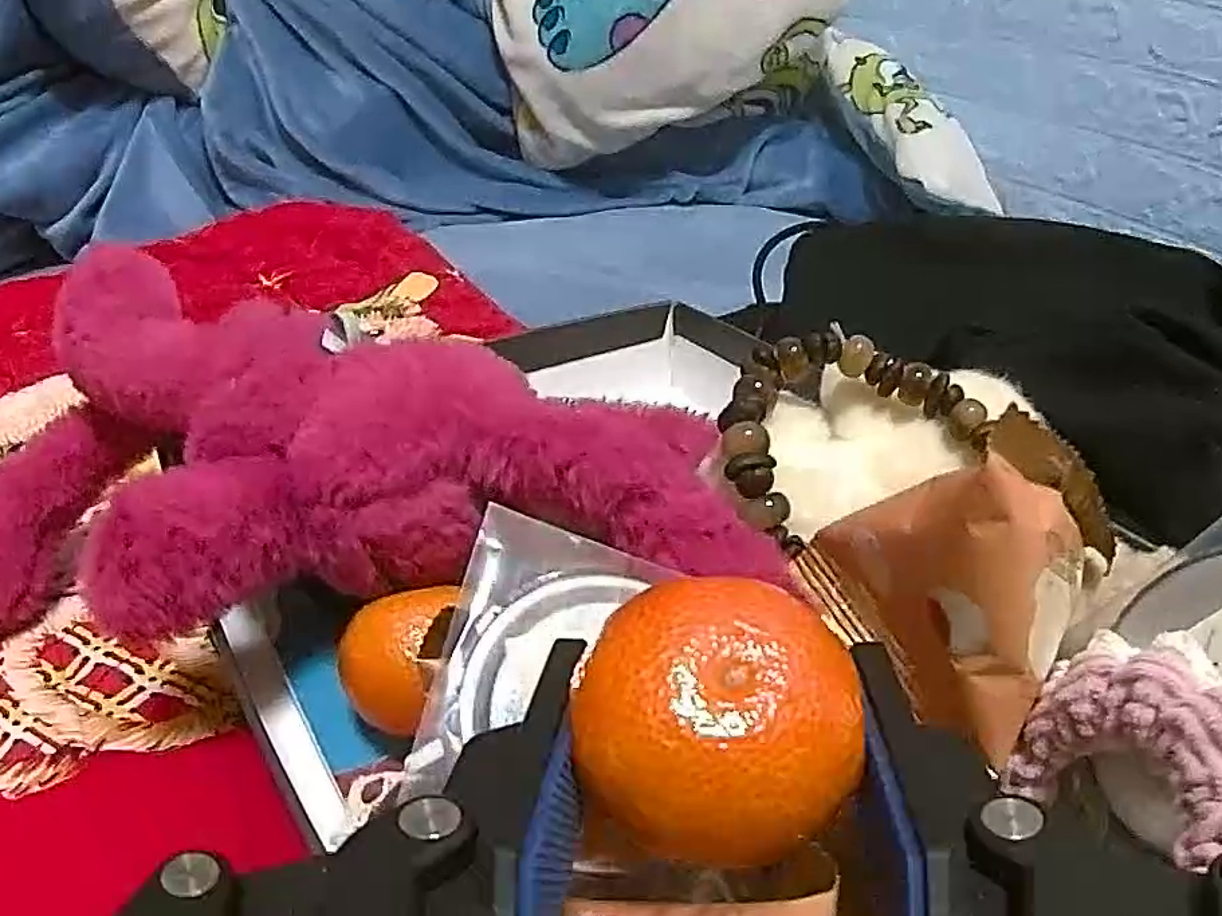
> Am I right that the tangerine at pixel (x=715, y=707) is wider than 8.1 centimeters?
nope
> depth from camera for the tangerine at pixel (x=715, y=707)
It's 8.9 centimeters away.
